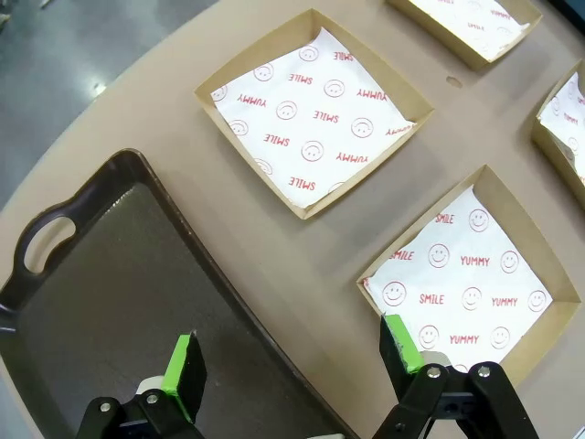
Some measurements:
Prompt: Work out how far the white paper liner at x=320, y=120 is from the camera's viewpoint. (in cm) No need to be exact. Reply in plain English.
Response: Relative to the camera, the white paper liner at x=320, y=120 sits at a depth of 26 cm.

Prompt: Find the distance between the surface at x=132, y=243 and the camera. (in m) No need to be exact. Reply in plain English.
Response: The z-distance from the camera to the surface at x=132, y=243 is 0.26 m.

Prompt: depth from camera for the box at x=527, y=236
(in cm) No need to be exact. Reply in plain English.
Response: The box at x=527, y=236 lies at roughly 21 cm from the camera.

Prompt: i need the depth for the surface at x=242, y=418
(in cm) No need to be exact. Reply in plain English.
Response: The z-distance from the camera to the surface at x=242, y=418 is 23 cm.

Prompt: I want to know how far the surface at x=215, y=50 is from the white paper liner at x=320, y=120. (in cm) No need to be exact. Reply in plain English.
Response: distance from the surface at x=215, y=50 to the white paper liner at x=320, y=120 is roughly 13 cm

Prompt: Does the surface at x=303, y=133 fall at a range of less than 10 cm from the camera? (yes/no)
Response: no

